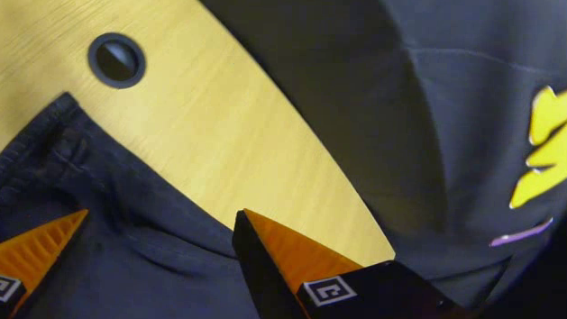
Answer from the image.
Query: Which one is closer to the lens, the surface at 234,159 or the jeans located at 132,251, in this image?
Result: jeans located at 132,251
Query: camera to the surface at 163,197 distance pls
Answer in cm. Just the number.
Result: 21.8
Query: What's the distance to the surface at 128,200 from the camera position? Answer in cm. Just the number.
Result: 19.1
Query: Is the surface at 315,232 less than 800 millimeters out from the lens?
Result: yes
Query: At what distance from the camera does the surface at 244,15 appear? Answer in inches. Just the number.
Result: 11.5
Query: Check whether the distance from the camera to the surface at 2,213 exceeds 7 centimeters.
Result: yes
